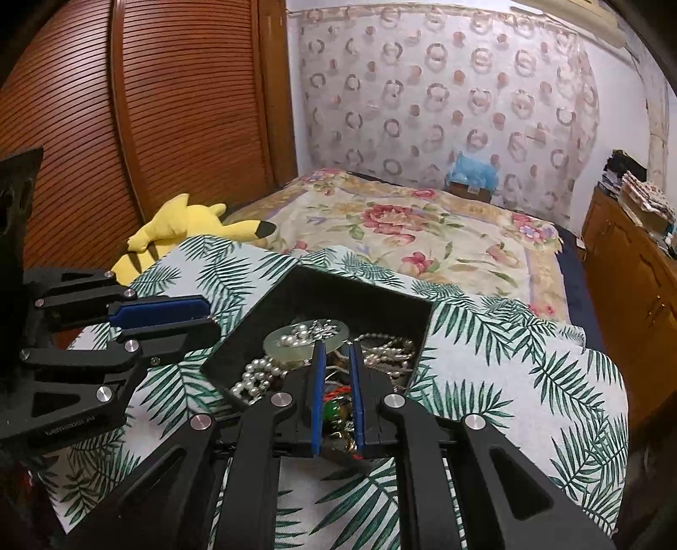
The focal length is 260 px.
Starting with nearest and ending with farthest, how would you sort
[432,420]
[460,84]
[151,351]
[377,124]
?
[432,420]
[151,351]
[460,84]
[377,124]

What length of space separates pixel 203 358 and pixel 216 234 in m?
0.542

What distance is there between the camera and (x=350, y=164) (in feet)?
6.669

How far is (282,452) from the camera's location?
6.5 centimetres

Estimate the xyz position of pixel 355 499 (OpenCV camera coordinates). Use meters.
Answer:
(0.012, 0.145, 0.133)

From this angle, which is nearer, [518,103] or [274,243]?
[274,243]

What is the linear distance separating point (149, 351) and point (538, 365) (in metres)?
0.303

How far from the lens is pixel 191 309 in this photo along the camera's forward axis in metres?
0.129

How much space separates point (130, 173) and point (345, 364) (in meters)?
0.945

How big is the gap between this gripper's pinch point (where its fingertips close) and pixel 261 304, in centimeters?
9.9

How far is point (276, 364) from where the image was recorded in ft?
0.629

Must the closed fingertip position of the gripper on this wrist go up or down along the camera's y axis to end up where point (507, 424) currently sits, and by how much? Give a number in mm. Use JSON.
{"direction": "down", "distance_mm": 77}

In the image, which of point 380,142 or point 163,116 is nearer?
point 163,116

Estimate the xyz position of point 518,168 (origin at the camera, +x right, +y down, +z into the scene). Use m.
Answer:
(1.286, -0.827, 1.375)

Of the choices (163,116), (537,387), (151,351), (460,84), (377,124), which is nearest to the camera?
(151,351)

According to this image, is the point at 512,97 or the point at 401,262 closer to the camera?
the point at 401,262

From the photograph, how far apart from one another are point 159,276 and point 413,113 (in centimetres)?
190.9

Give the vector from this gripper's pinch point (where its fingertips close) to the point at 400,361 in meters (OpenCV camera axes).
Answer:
(0.053, 0.028, 0.079)

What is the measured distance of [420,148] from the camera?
5.531 feet

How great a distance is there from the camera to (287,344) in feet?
0.629

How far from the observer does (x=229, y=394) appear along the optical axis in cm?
14.6

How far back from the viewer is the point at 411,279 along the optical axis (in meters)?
0.708

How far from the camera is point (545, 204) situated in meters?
1.374

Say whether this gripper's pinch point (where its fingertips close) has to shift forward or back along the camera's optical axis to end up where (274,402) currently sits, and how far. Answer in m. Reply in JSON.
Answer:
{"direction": "back", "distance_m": 0.051}

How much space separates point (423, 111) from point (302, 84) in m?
1.041

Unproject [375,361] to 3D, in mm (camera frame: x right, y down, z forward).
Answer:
(31, 62, 206)

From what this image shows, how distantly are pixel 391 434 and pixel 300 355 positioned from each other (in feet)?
0.400
